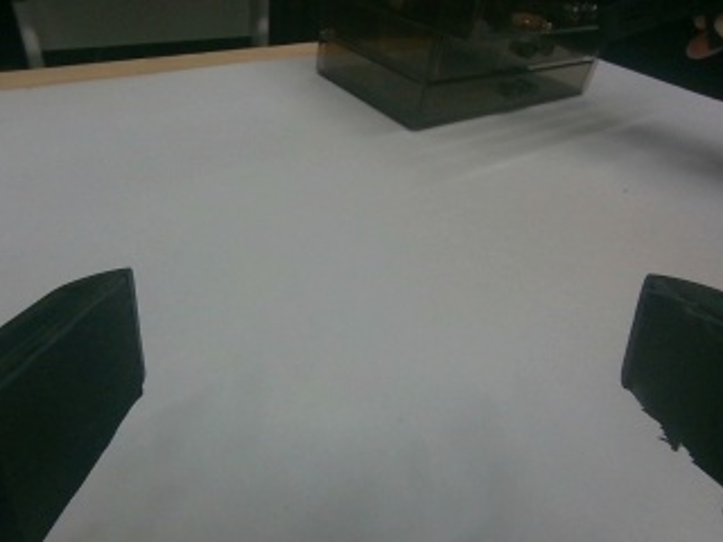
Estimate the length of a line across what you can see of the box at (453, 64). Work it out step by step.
Real size ≈ 25.8 cm
Endpoints: (317, 64), (593, 64)
Size in the image = 593 - 317 = 276 px
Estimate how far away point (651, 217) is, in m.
0.31
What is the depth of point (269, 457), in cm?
15.9
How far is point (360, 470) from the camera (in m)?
0.16
